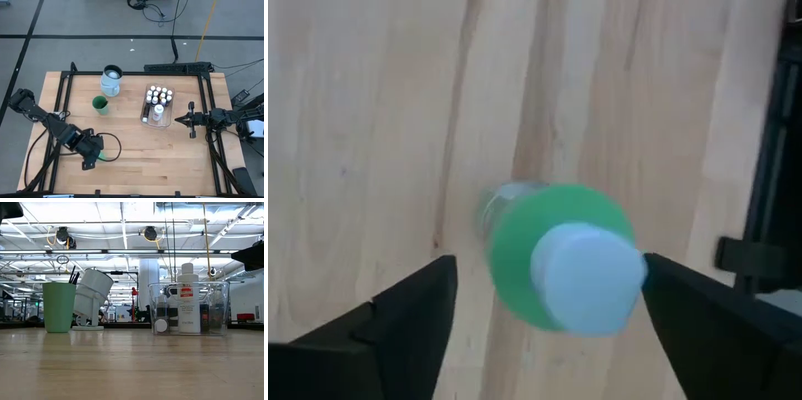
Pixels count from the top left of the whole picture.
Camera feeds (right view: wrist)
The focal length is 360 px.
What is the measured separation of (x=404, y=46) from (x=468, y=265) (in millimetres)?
151

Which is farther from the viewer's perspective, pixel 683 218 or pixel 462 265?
pixel 683 218

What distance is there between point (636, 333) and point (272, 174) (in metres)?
0.275

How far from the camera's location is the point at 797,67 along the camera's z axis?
0.283 metres

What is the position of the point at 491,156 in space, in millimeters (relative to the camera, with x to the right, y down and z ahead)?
(-30, -29, 246)

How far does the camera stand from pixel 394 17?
0.747 feet

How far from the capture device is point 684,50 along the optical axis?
10.68 inches

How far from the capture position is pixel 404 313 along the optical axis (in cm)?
6.8

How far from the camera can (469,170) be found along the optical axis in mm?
243

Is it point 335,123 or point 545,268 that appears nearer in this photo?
point 545,268

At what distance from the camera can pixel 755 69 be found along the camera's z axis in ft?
0.933

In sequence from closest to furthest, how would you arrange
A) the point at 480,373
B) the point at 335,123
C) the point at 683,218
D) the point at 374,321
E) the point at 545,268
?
the point at 374,321 → the point at 545,268 → the point at 335,123 → the point at 480,373 → the point at 683,218

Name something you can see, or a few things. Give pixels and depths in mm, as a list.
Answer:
- white cap (586, 278): 89 mm

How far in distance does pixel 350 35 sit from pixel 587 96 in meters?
0.162

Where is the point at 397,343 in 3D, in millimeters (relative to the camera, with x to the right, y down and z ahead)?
(-26, 27, 65)

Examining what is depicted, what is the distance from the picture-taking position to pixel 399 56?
22.9cm

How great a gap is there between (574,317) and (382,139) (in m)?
0.191

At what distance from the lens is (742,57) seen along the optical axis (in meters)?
0.281
